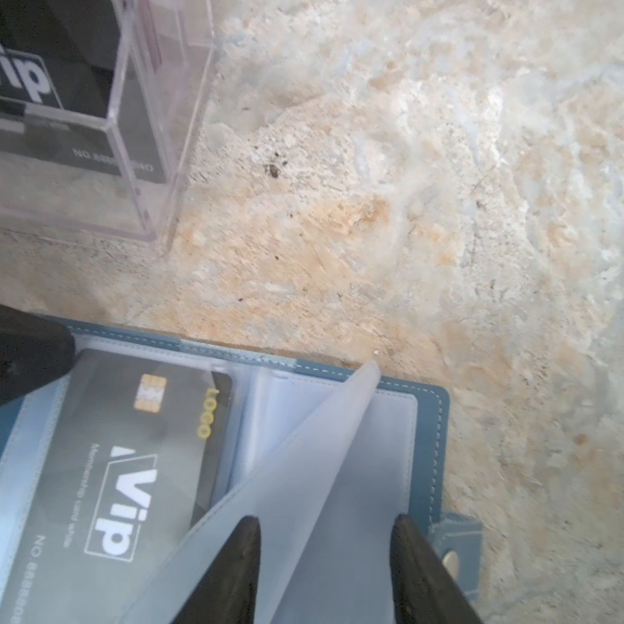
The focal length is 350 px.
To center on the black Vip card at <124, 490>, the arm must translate left.
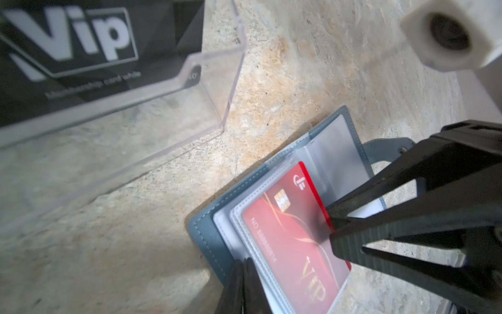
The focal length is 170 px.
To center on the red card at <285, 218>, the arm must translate right.
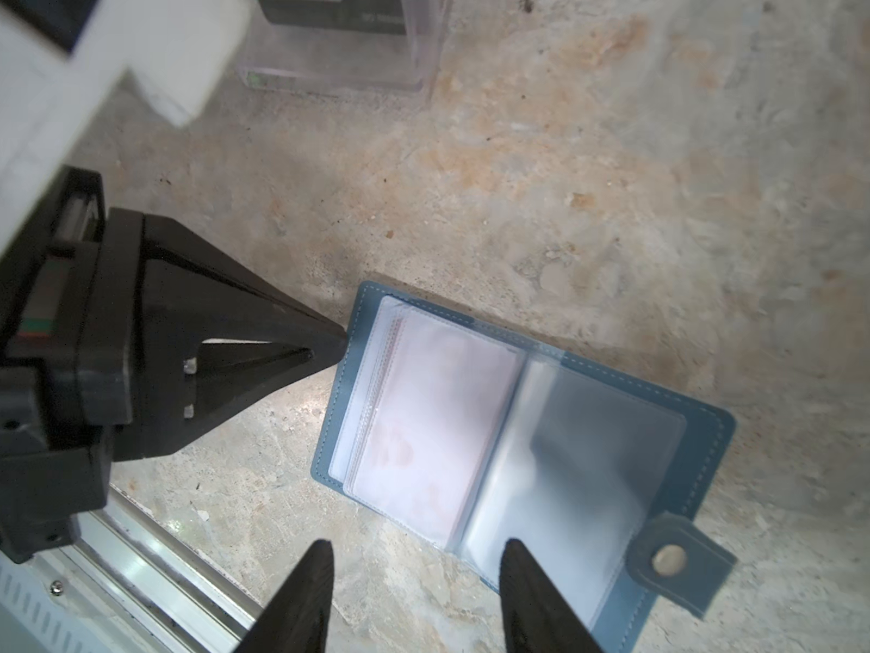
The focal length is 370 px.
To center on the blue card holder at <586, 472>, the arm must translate right.
